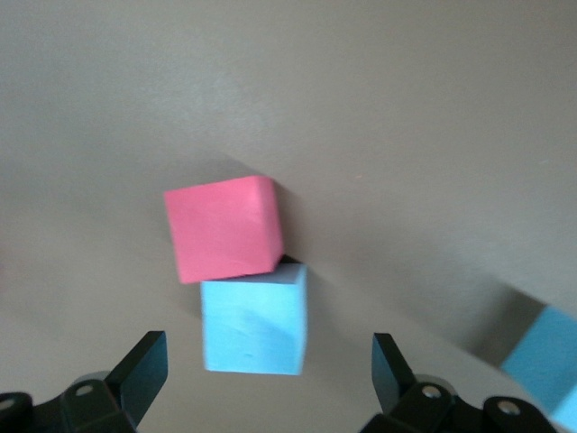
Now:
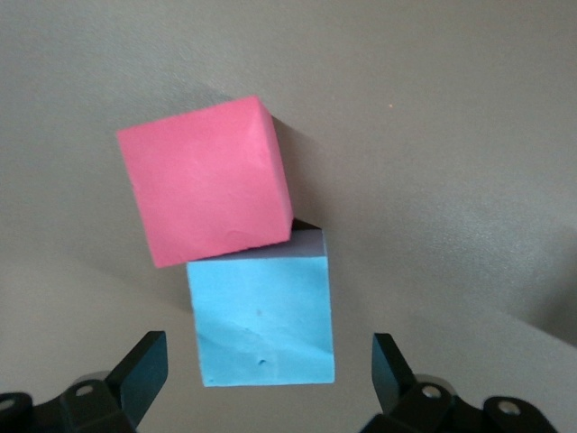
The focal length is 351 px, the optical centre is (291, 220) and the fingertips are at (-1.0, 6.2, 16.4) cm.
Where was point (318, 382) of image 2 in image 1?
[287, 373]
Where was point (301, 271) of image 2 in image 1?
[279, 294]
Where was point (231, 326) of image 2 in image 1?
[228, 328]
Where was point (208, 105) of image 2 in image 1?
[225, 176]
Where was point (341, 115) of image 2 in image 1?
[322, 181]
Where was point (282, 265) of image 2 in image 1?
[266, 288]
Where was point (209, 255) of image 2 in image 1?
[217, 278]
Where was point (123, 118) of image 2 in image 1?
[165, 173]
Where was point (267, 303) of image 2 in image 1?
[254, 314]
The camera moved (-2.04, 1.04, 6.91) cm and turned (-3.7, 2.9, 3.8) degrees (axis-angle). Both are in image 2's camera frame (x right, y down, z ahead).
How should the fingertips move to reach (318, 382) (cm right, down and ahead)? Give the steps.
Same point in image 1: (287, 373)
Lens distortion: small
Without the rotation = (287, 373) rotated by (3.7, -2.9, -3.8) degrees = (279, 347)
Shift in x = 279 - 318 = -39 px
Pixels from centre = 279 - 291 = -12 px
Depth = (focal length * move right - pixels from centre * move ahead) / shift = (351 * (-2.04) - (-12) * 6.91) / (-39) = (-716.04 - (-82.92)) / (-39) = -633.12 / (-39) = 16.2 cm
Right of the camera = (x - centre x) * depth / focal length = (318 - 291) * 16.2 / 351 = 1.2 cm
Down from the camera = (y - centre y) * depth / focal length = (382 - 220) * 16.2 / 351 = 7.5 cm
From the fingertips = (right, down, depth) - fingertips = (1.2, 7.5, 16.2) - (-1.0, 6.2, 16.4) = (2.2, 1.3, -0.2) cm
If I closed now, would that point be between the fingertips? maybe
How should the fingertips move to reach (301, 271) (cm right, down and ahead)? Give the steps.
Same point in image 1: (279, 294)
Lens distortion: small
Without the rotation = (279, 294) rotated by (3.7, -2.9, -3.8) degrees = (266, 272)
Shift in x = 266 - 301 = -35 px
Pixels from centre = 266 - 291 = -25 px
Depth = (focal length * move right - pixels from centre * move ahead) / shift = (351 * (-2.04) - (-25) * 6.91) / (-35) = (-716.04 - (-172.75)) / (-35) = -543.29 / (-35) = 15.5 cm
Right of the camera = (x - centre x) * depth / focal length = (301 - 291) * 15.5 / 351 = 0.4 cm
Down from the camera = (y - centre y) * depth / focal length = (271 - 220) * 15.5 / 351 = 2.3 cm
From the fingertips = (right, down, depth) - fingertips = (0.4, 2.3, 15.5) - (-1.0, 6.2, 16.4) = (1.4, -3.9, -0.9) cm
If I closed now, would that point be between the fingertips? no
